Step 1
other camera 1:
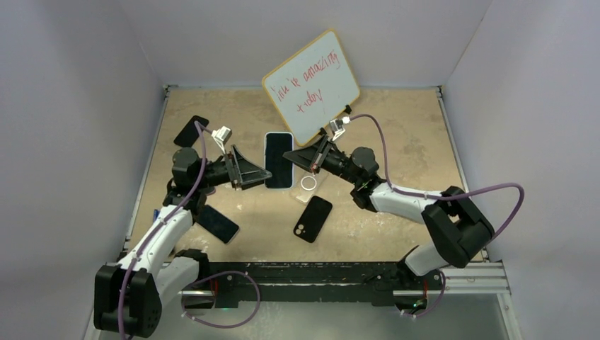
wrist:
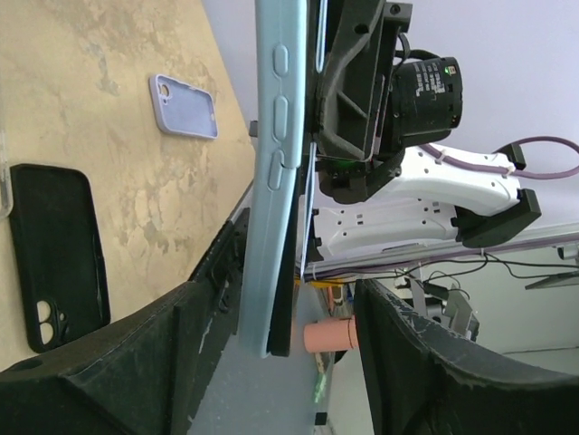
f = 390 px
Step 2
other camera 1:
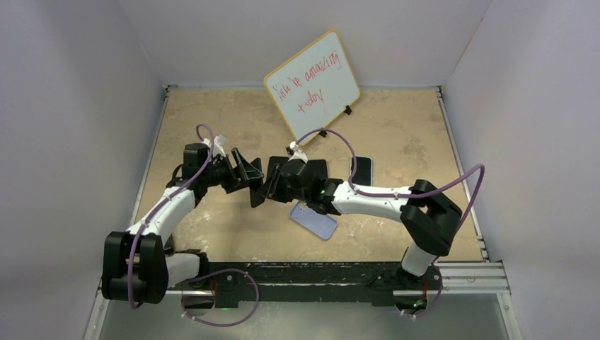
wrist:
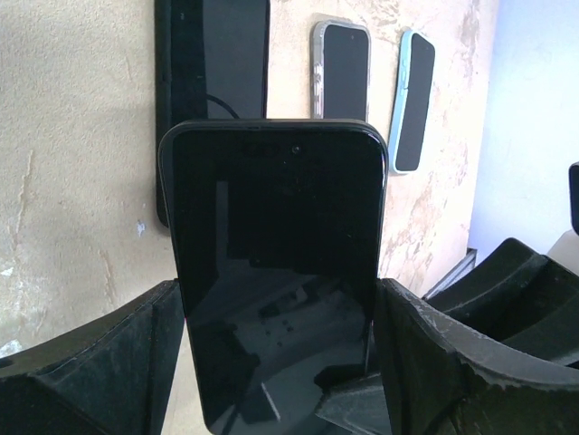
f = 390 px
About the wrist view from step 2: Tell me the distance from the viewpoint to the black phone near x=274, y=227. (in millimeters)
around 130 millimeters

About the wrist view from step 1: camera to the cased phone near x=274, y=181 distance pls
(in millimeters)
around 106 millimeters

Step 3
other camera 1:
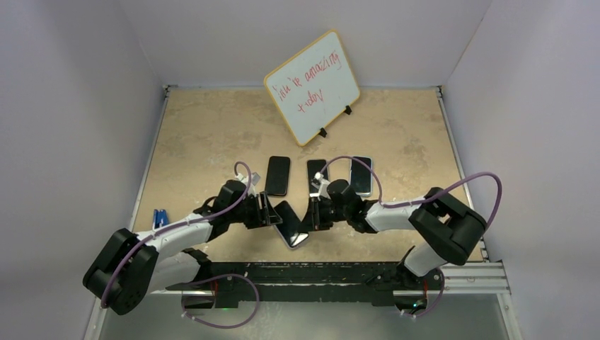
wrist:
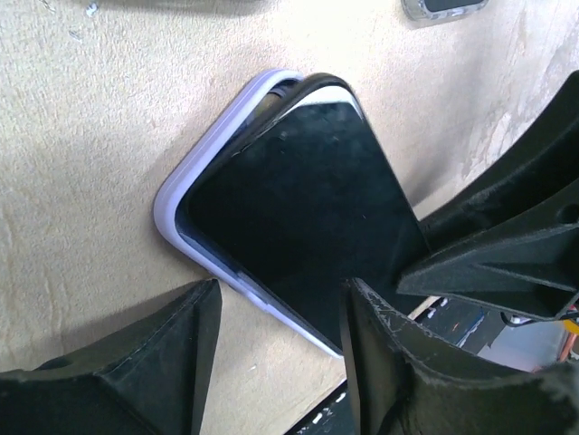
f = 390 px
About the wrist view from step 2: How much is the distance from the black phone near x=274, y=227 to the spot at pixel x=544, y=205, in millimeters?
around 753 millimeters

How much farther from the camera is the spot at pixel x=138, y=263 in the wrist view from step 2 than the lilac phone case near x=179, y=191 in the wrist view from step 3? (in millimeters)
95 millimeters

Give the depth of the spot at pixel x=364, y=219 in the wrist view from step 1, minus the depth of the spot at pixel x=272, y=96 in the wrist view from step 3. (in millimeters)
406 millimeters

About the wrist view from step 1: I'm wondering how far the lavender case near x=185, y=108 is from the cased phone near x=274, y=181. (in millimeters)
around 511 millimeters

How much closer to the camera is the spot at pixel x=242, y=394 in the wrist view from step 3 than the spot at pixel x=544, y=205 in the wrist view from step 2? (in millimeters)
523 millimeters

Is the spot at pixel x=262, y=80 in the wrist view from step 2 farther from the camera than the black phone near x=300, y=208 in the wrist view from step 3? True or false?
true

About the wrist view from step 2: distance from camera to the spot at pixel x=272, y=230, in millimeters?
around 130 millimeters

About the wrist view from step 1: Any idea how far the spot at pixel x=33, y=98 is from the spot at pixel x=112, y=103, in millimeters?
around 101 millimeters

